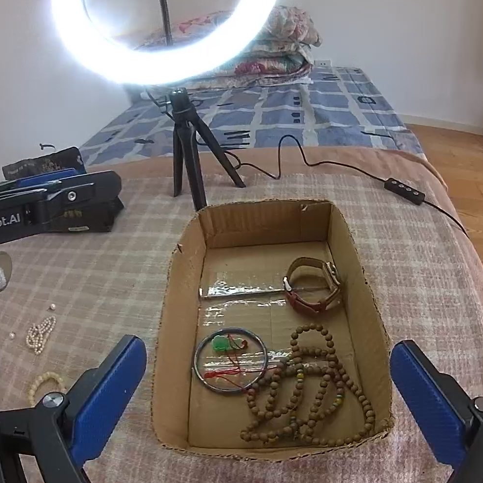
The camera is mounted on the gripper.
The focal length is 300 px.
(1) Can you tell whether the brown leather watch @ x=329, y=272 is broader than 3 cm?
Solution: yes
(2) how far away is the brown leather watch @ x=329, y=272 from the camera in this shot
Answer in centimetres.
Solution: 30.4 cm
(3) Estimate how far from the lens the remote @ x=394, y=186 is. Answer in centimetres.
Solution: 44.5 cm
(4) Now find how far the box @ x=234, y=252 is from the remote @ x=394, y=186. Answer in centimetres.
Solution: 27.8 cm
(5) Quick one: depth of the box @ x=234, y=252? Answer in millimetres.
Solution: 370 mm
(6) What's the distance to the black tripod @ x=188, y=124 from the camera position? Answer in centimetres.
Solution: 36.1 cm
